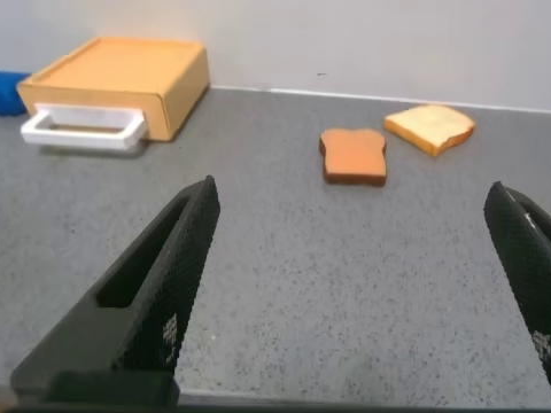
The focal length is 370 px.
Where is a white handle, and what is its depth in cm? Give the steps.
Location: (90, 116)
Edge pixels: (26, 123), (146, 130)
Size in pixels = √((146 - 26)² + (130 - 123)²) = 120 px
Real size ≈ 15.2 cm
Depth = focal length × real size / size in pixels = 370 × 15.2 / 120 = 46.9 cm
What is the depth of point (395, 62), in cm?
66.5
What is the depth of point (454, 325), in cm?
34.6
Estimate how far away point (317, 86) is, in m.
0.699
